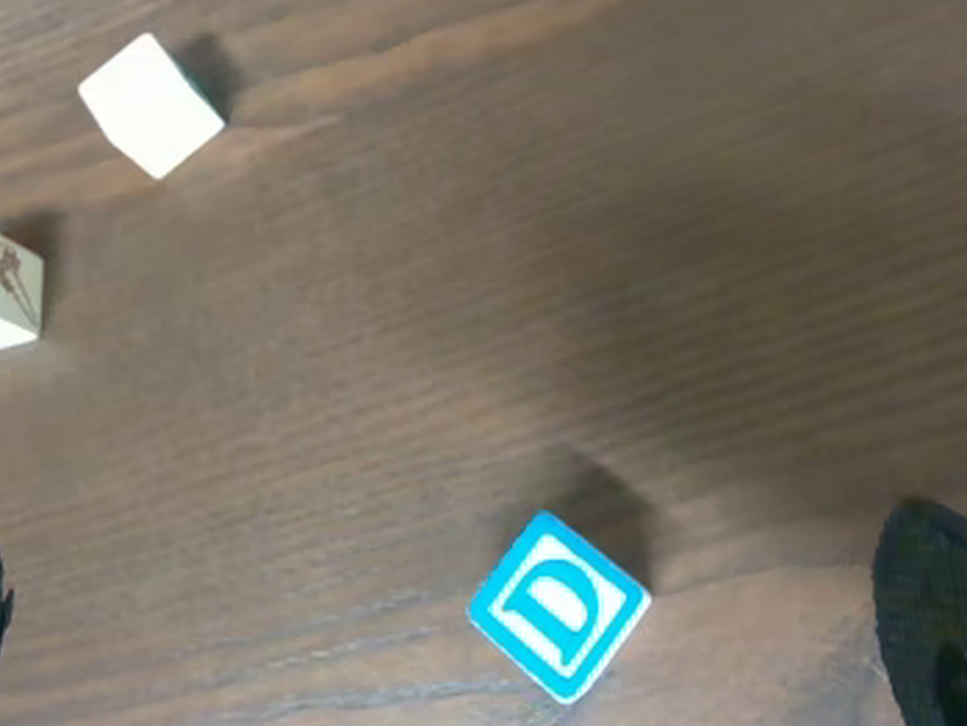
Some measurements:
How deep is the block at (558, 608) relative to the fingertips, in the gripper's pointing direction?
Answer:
7.6 cm.
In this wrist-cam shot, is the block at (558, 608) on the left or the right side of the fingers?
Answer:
Right.
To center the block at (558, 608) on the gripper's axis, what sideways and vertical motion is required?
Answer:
Right 2.9 cm and down 8.4 cm.
